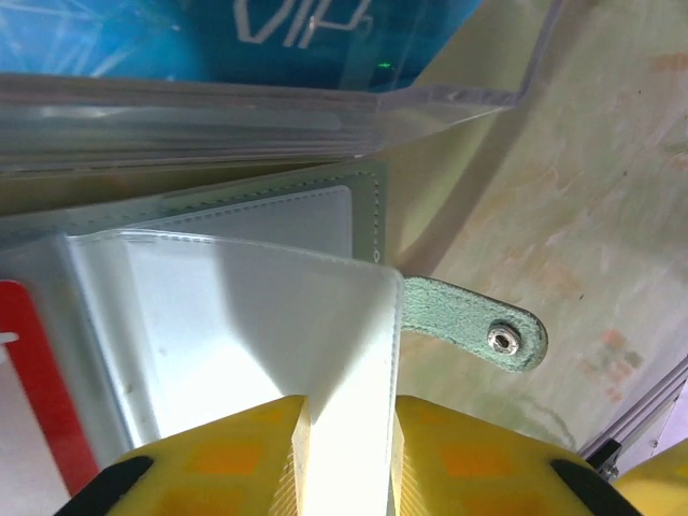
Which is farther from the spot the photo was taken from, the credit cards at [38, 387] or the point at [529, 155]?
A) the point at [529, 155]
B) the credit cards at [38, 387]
A) the point at [529, 155]
